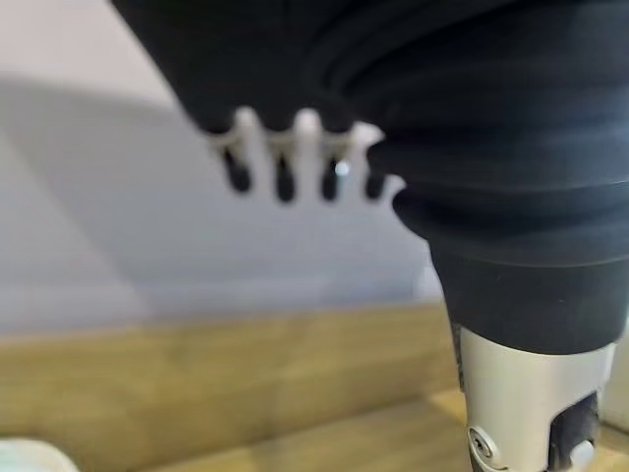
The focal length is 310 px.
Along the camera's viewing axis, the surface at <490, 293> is 0.08 meters out.
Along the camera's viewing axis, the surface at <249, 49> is 0.07 meters out.
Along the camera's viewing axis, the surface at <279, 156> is 0.15 meters out.
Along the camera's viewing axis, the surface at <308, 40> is 0.07 meters out.
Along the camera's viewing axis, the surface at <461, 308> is 0.08 meters out.
